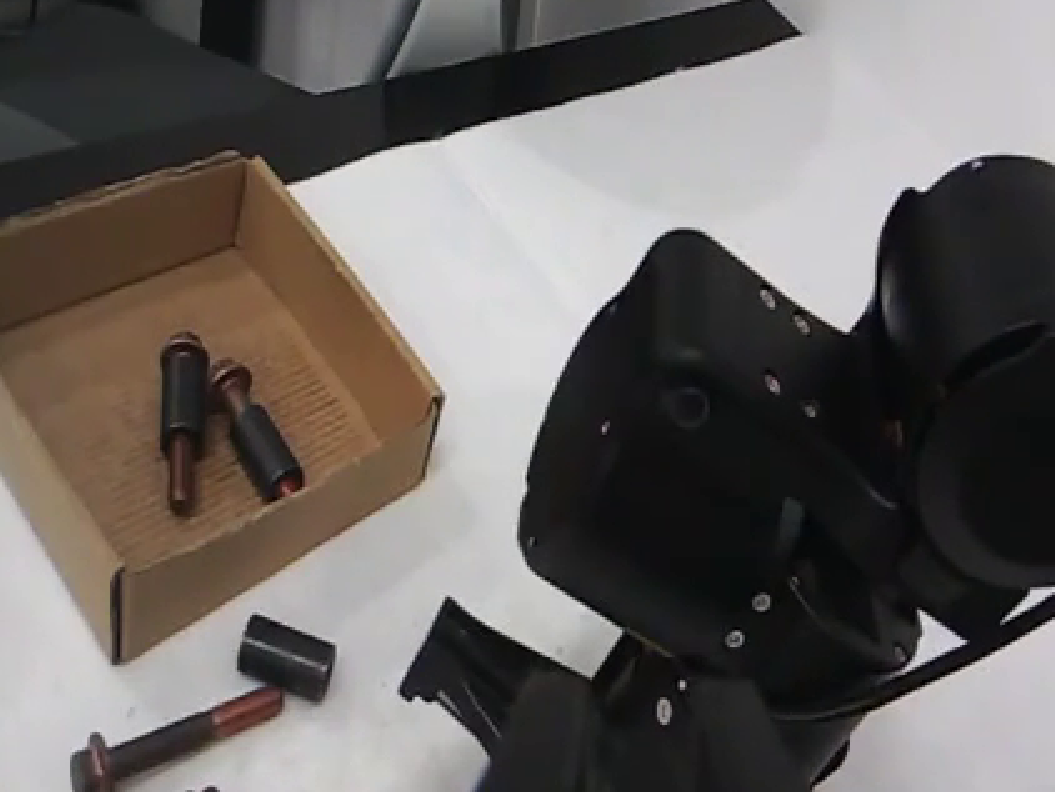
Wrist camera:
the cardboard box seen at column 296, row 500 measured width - 15 cm
